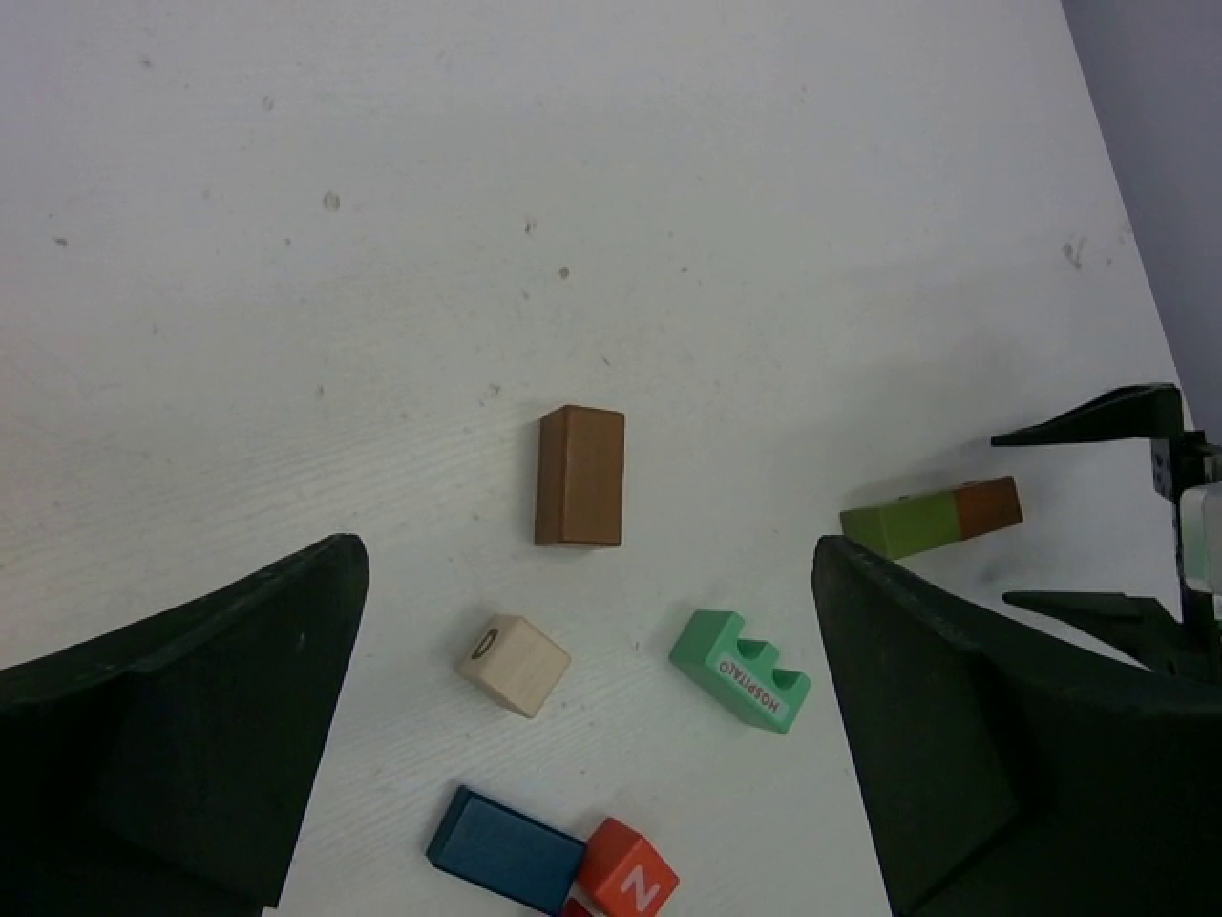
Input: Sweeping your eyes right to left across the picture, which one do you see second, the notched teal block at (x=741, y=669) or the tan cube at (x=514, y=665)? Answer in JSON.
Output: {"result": "the tan cube"}
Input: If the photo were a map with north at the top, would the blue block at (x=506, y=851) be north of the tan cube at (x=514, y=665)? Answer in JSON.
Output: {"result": "no"}
